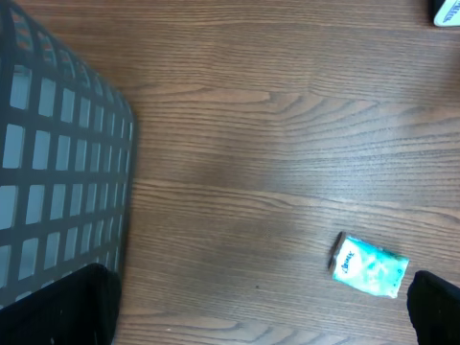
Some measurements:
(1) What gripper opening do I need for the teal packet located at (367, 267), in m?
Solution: ~0.049 m.
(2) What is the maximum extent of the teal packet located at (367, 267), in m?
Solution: ~0.077 m.
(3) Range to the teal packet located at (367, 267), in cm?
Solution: ~34.3 cm.
